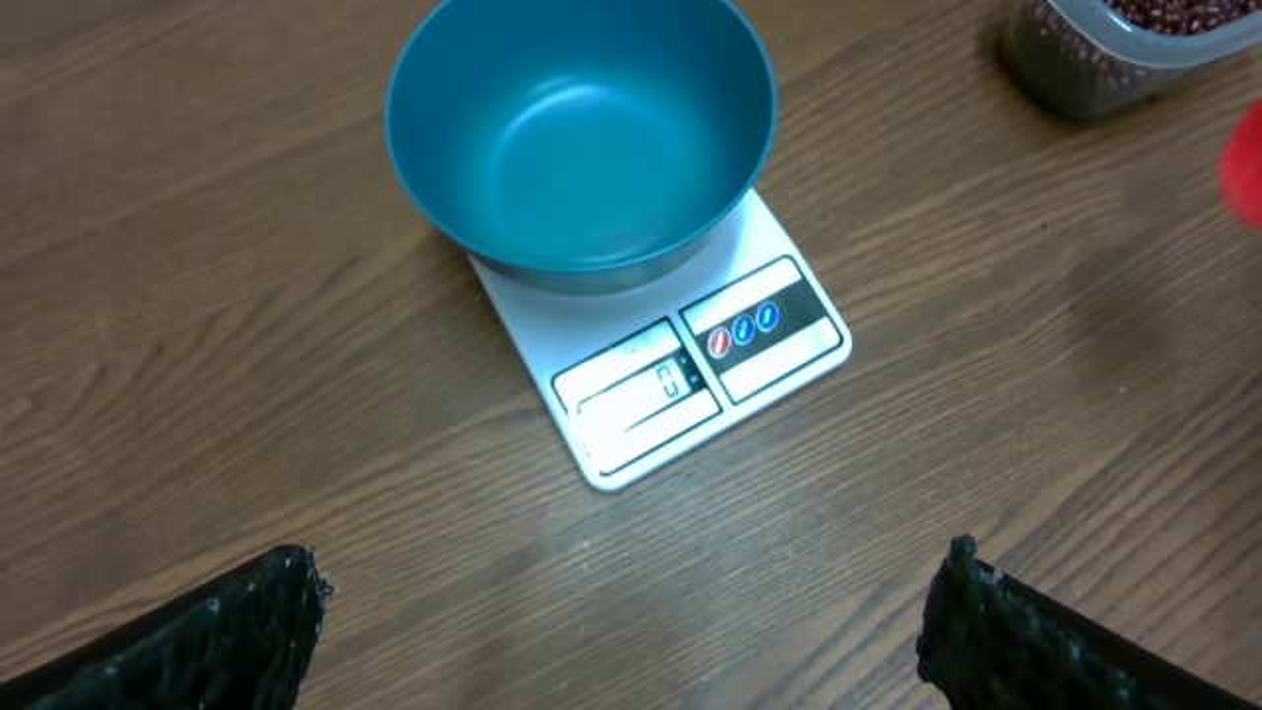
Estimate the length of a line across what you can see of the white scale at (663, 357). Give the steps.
True size ≈ 15.0 cm
Edges: (536, 380), (792, 246)
Apparent size = √((792 - 536)² + (380 - 246)²) = 289 px
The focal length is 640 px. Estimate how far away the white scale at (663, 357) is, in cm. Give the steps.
Distance = focal length · true size / apparent size = 640 · 15.0 / 289 = 33.2 cm
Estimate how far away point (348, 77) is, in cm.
40.9
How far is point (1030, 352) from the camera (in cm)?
33.8
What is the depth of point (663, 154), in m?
0.336
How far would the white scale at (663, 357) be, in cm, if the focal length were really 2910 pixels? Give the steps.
Distance = focal length · true size / apparent size = 2910 · 15.0 / 289 = 151.0 cm
